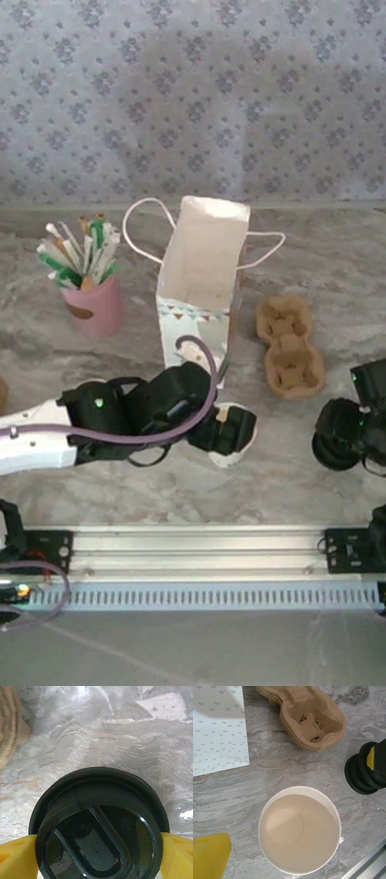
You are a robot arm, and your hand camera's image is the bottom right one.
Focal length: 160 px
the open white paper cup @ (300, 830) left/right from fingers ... 1.4 cm to the left
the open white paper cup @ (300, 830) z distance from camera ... 26.3 cm
